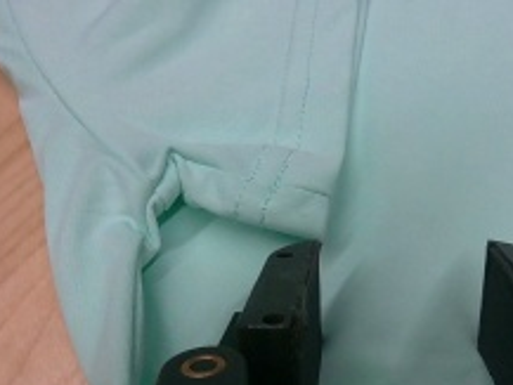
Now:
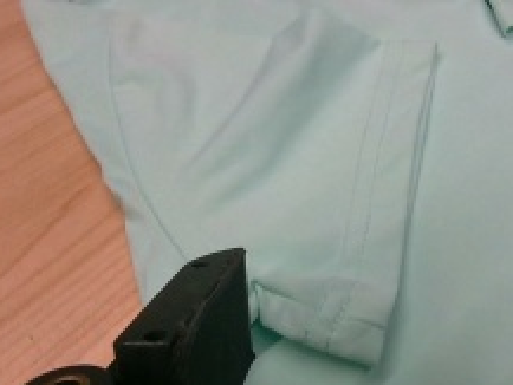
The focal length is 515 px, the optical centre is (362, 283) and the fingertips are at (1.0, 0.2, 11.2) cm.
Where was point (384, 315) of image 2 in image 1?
[328, 181]
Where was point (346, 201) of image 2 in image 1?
[282, 66]
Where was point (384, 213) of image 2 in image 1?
[325, 77]
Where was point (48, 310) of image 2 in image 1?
out of view
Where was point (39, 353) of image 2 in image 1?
out of view
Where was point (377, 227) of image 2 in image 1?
[317, 91]
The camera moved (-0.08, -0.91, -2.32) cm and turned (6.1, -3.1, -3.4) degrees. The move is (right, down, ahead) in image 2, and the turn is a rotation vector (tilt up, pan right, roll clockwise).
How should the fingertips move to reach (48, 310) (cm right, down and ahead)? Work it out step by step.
Same point in image 1: out of view, so can't triangulate
Depth ≈ 14.8 cm
Right of the camera = (x − centre x) × depth ÷ focal length = (48 − 362) × 14.8 ÷ 515 = -9.0 cm
Down from the camera = (y − centre y) × depth ÷ focal length = (310 − 283) × 14.8 ÷ 515 = 0.8 cm
From the fingertips = (right, down, depth) − fingertips = (-9.0, 0.8, 14.8) − (1.0, 0.2, 11.2) = (-10.0, 0.6, 3.6) cm
Between the fingers? no
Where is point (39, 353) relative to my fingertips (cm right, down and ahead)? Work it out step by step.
Same point in image 1: out of view, so can't triangulate
Depth ≈ 14.2 cm
Right of the camera = (x − centre x) × depth ÷ focal length = (39 − 362) × 14.2 ÷ 515 = -8.9 cm
Down from the camera = (y − centre y) × depth ÷ focal length = (353 − 283) × 14.2 ÷ 515 = 1.9 cm
From the fingertips = (right, down, depth) − fingertips = (-8.9, 1.9, 14.2) − (1.0, 0.2, 11.2) = (-9.9, 1.7, 3.0) cm
Between the fingers? no
